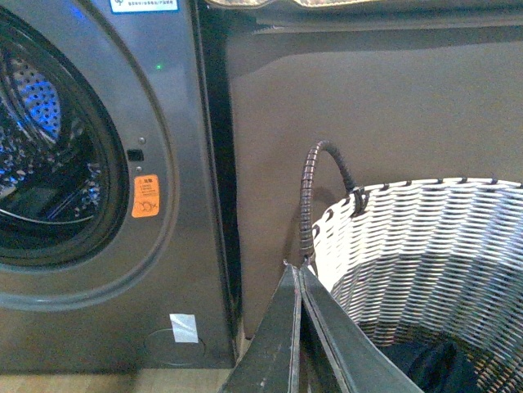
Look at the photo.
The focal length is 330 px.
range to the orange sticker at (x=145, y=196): 16.7 in
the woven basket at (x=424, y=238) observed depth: 17.7 in
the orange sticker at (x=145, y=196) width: 1.4 in
